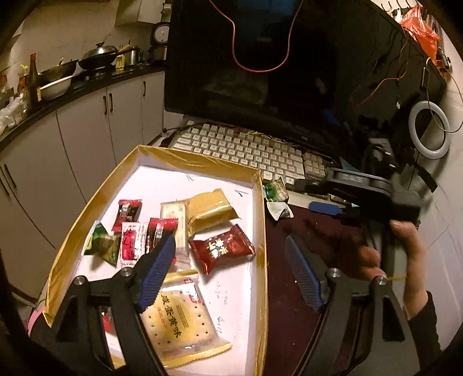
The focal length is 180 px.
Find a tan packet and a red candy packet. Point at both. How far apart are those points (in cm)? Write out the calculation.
Tan packet: pixel (209, 208), depth: about 23.2 cm
Red candy packet: pixel (221, 247), depth: about 19.7 cm
Gap in the image plane: about 4.4 cm
Depth gap = 23.2 - 19.7 = 3.5 cm
Straight-line distance = sqrt(gap in the image plane^2 + depth gap^2) = sqrt(4.4^2 + 3.5^2) = 5.6 cm
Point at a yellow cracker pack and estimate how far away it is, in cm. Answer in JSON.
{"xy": [179, 318], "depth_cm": 13.5}
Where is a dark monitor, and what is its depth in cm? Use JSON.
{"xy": [289, 72], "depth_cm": 28.9}
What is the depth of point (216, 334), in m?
0.134
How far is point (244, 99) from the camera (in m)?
0.357
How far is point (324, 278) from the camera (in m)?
0.068
